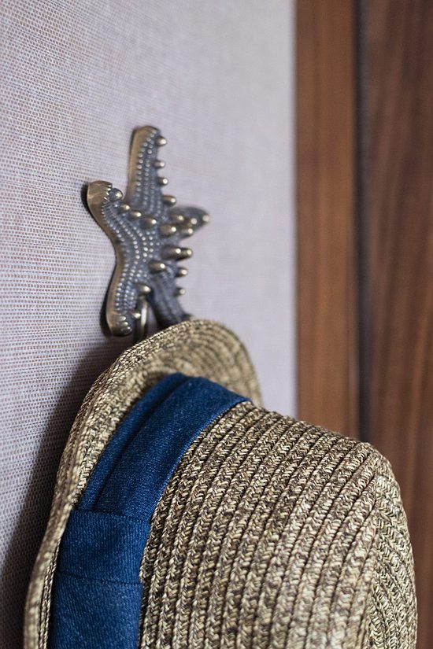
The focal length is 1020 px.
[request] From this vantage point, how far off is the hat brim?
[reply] 365 mm
